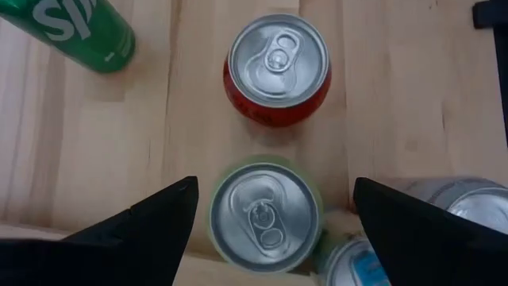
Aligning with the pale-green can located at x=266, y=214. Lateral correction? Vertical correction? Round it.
Left 0 cm, down 2 cm.
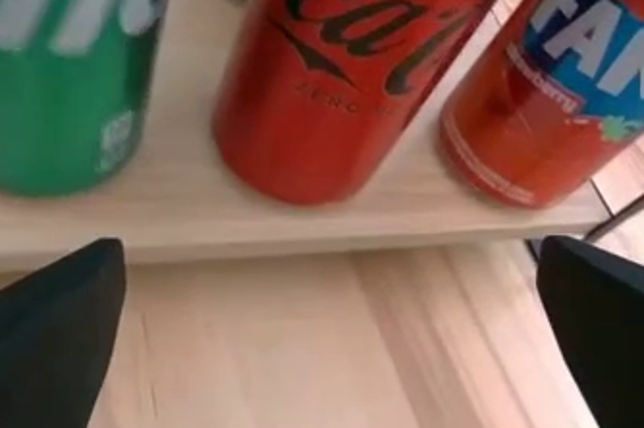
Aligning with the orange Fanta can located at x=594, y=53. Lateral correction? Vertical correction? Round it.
Right 9 cm, up 2 cm.
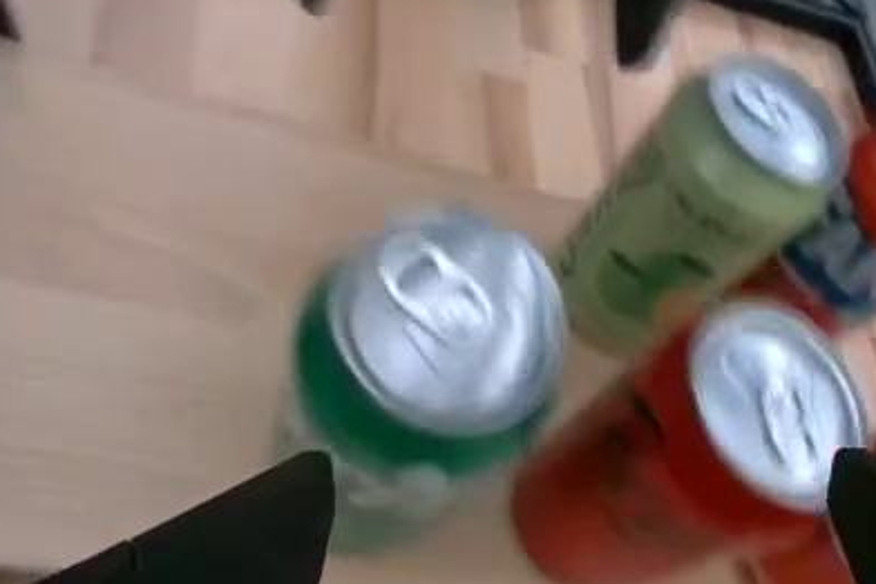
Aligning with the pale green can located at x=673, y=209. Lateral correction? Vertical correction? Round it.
Right 4 cm, up 1 cm.
